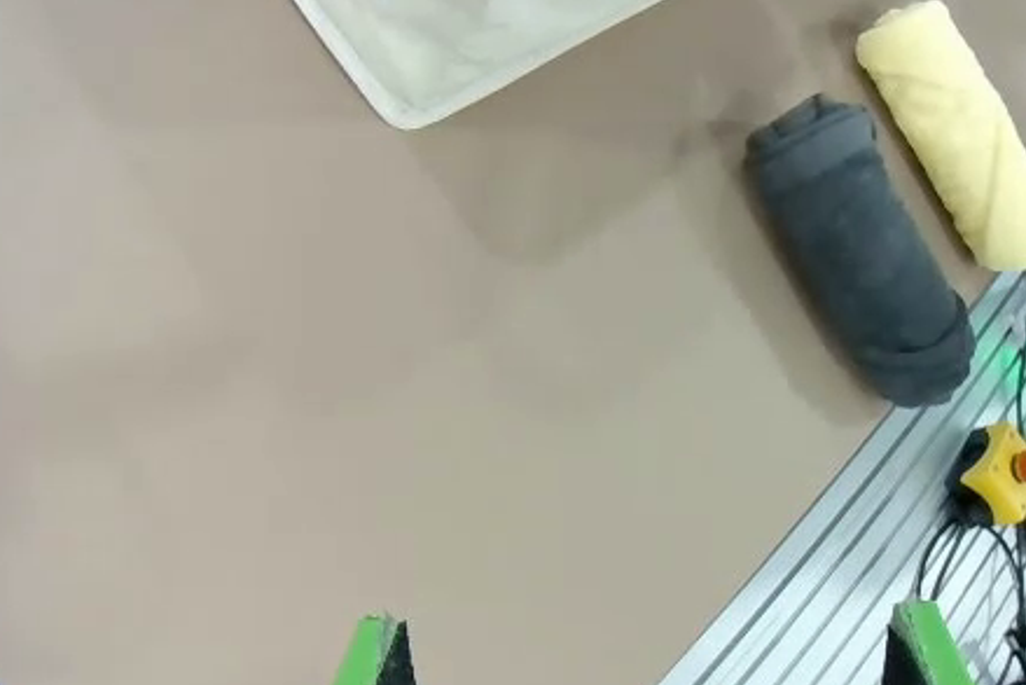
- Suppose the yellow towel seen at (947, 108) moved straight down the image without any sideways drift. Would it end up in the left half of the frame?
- No.
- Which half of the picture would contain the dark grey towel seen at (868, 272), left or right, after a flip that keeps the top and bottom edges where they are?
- Left.
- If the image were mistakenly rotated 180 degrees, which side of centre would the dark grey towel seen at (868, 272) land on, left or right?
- Left.
